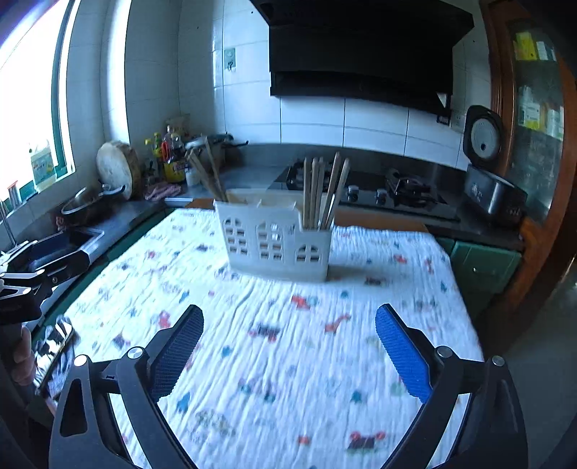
width (the white utensil holder near (267, 241)): 18.3 centimeters
direct distance the stove near (397, 191)–the patterned cloth near (289, 378): 80.3 centimeters
farther from camera (the white utensil holder near (267, 241) vs the stove near (397, 191)): The stove
